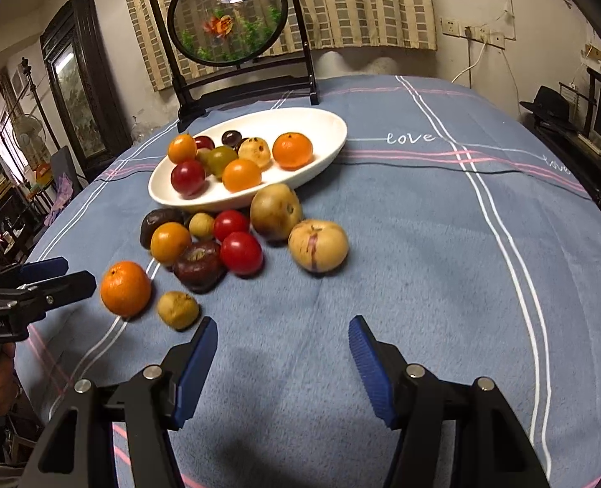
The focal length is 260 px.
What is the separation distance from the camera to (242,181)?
0.23 metres

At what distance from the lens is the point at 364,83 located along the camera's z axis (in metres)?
0.54

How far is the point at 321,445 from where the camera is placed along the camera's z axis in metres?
0.10

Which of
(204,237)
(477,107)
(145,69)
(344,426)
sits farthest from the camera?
(145,69)

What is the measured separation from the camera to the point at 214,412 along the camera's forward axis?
11.3 cm

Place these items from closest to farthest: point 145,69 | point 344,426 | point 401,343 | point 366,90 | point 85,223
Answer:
point 344,426
point 401,343
point 85,223
point 366,90
point 145,69

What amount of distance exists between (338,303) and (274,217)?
7.5 cm

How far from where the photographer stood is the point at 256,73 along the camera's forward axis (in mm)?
1065

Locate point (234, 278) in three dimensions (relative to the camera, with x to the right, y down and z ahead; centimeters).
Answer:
(-4.9, 2.6, 18.5)

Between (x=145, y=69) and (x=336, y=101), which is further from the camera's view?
(x=145, y=69)

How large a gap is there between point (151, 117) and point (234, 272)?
1.66 meters

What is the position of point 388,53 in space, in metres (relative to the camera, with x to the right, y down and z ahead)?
(0.408, -0.862, 0.873)

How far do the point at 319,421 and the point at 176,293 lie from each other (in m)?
0.12

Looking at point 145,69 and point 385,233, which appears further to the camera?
point 145,69

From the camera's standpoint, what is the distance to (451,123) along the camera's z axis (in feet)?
1.05

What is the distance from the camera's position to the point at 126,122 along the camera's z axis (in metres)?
1.30

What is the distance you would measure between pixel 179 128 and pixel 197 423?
25.34 inches

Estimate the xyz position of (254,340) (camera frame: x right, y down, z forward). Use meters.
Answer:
(-0.027, 0.058, 0.146)

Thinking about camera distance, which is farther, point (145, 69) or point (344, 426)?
point (145, 69)

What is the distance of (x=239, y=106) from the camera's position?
0.59 m

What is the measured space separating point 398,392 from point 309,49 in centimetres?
62.9

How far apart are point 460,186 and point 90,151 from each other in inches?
80.70

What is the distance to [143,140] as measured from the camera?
1.774 ft
